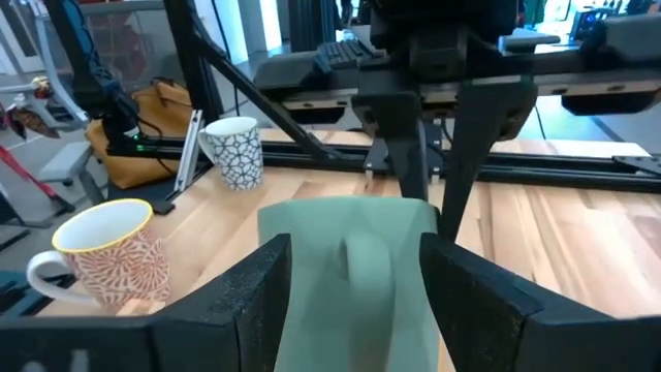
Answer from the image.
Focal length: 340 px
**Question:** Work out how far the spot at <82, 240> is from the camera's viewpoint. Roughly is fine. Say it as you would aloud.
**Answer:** three hundred seventeen millimetres

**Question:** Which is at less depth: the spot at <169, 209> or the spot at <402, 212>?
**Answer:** the spot at <402, 212>

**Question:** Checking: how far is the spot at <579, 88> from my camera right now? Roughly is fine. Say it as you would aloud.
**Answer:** one hundred forty-four millimetres

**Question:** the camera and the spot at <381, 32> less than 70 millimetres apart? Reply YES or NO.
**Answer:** NO

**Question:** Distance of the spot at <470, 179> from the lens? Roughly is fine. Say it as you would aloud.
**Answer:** one hundred forty-five millimetres

